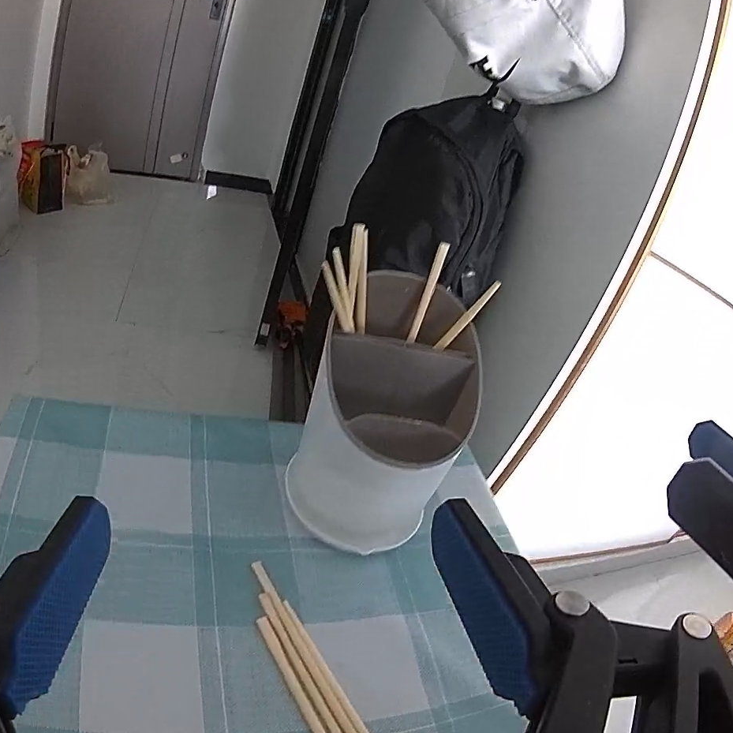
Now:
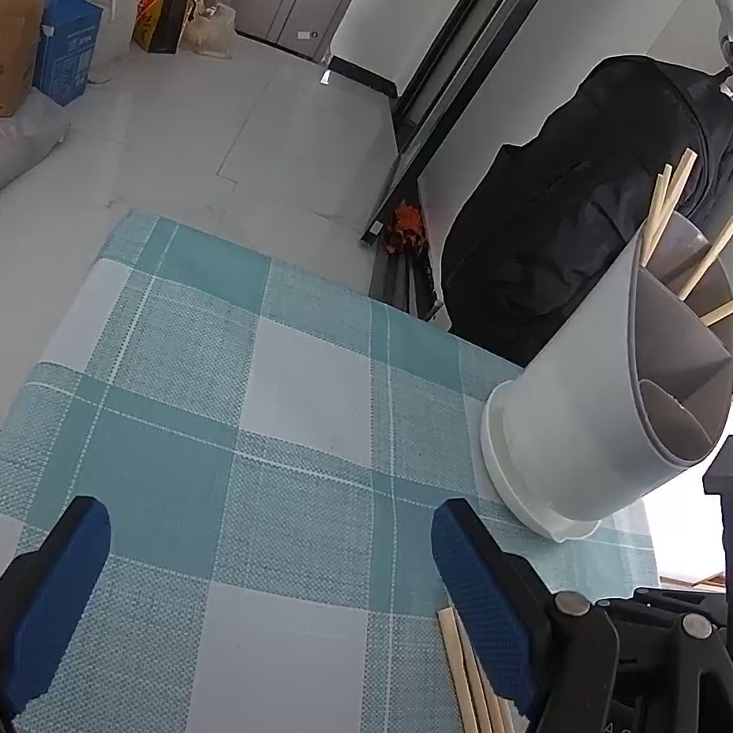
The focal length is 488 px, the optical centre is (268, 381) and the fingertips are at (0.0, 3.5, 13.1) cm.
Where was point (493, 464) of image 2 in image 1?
[295, 510]
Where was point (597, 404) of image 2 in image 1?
[329, 447]
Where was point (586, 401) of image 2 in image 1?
[323, 447]
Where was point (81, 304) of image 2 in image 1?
out of view
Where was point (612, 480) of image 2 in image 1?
[371, 496]
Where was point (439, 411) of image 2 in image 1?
[253, 482]
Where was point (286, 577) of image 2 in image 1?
[133, 611]
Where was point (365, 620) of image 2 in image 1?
[195, 632]
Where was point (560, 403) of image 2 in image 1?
[313, 454]
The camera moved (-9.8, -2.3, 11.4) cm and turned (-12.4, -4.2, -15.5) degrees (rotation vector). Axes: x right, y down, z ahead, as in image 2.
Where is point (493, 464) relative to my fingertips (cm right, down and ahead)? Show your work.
Match in image 1: (295, 510)
Lens distortion: too large to triangulate
Depth by eye ≈ 25.7 cm
Right of the camera ≈ 13.0 cm
Down from the camera ≈ 4.8 cm
Offset = (right, down, depth) - fingertips = (13.0, 4.8, 25.7) - (0.0, 3.5, 13.1) = (13.0, 1.3, 12.6) cm
Between the fingers? no
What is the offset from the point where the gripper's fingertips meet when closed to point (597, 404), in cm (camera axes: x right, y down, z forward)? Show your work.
Match in image 1: (329, 447)
Lens distortion: too large to triangulate
Depth by eye ≈ 19.3 cm
Right of the camera ≈ 15.7 cm
Down from the camera ≈ 1.1 cm
Offset = (right, down, depth) - fingertips = (15.7, 1.1, 19.3) - (0.0, 3.5, 13.1) = (15.7, -2.4, 6.2) cm
Between the fingers? no
